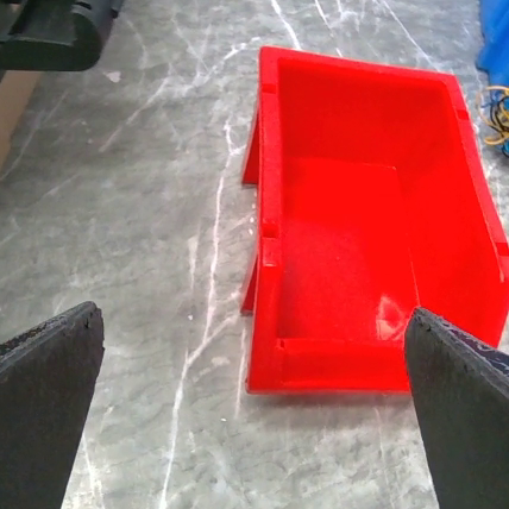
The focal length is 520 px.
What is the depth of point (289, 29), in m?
0.424
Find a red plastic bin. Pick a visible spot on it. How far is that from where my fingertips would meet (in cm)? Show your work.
Where the fingertips would meet: pixel (253, 315), depth: about 14.9 cm
Red plastic bin: pixel (382, 240), depth: about 32.8 cm
Ahead = object depth - fingertip depth = 32.8 - 14.9 = 17.9 cm
Right of the fingertips: about 7.5 cm
Down from the fingertips: about -2.7 cm
Total distance = sqrt(ahead^2 + right^2 + down^2) = sqrt(17.9^2 + 7.5^2 + (-2.7)^2) = 19.6 cm
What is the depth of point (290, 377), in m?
0.240
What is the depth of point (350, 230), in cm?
32.8
